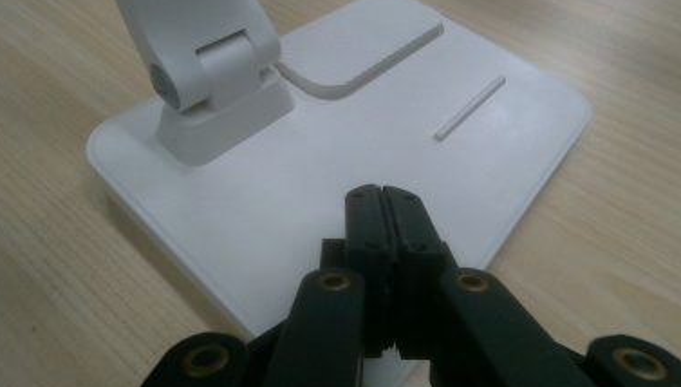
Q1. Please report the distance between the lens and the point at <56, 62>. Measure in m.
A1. 0.175

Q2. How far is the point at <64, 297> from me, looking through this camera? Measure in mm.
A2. 111

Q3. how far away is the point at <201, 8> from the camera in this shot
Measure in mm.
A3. 107

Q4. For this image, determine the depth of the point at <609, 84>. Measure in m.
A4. 0.208

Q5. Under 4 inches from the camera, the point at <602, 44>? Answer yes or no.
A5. no

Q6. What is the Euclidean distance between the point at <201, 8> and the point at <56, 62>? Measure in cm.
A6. 11.3

